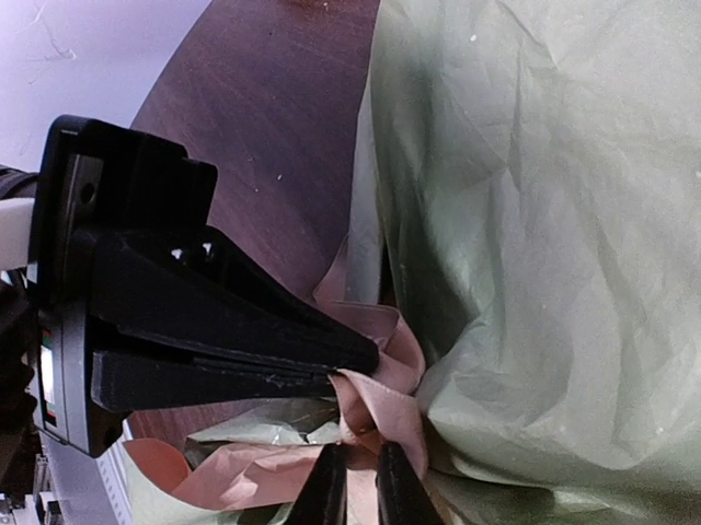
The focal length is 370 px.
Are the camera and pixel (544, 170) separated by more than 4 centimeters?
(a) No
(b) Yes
b
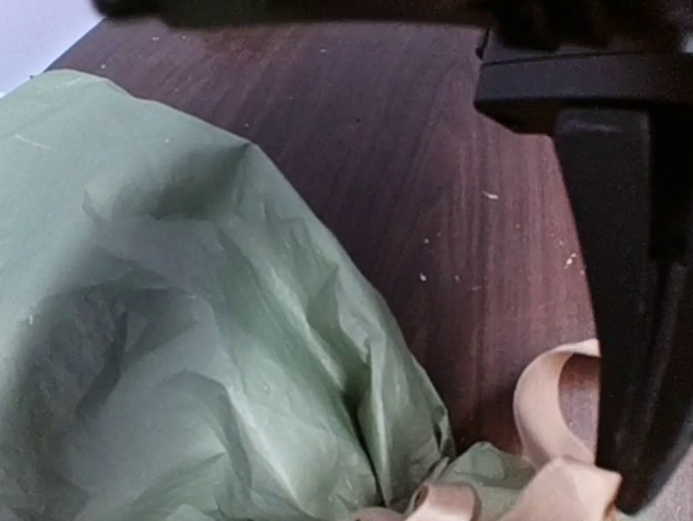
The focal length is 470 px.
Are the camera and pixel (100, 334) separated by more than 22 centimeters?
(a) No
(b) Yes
a
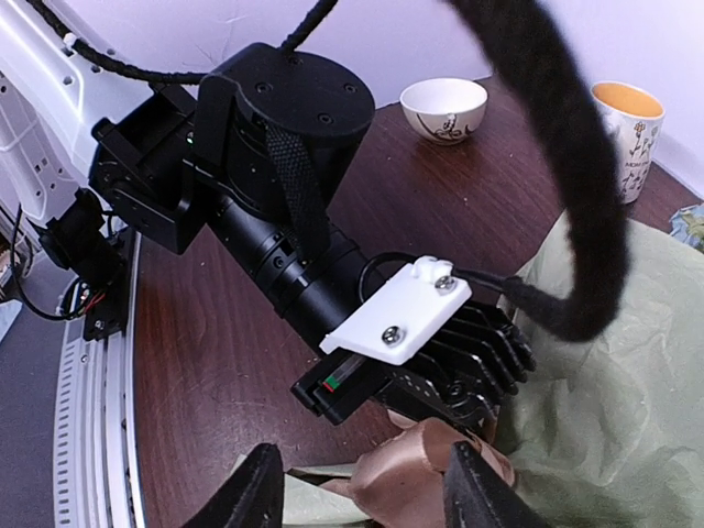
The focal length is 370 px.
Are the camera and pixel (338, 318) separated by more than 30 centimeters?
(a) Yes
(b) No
b
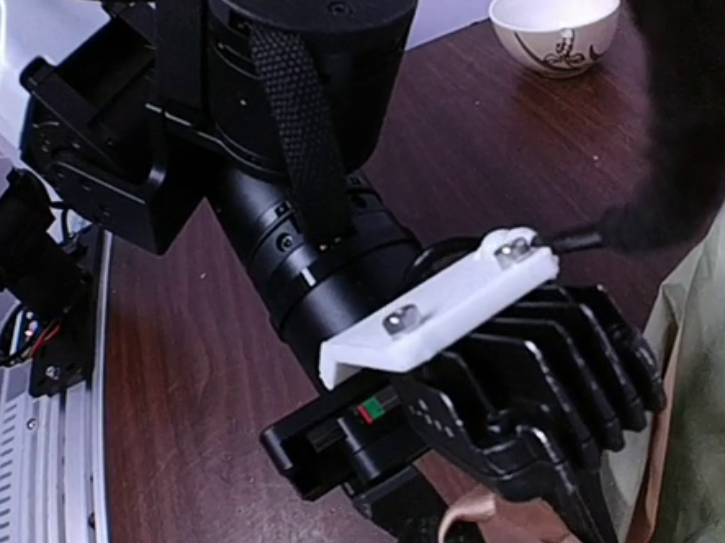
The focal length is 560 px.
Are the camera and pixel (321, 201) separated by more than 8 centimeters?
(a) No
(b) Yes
b
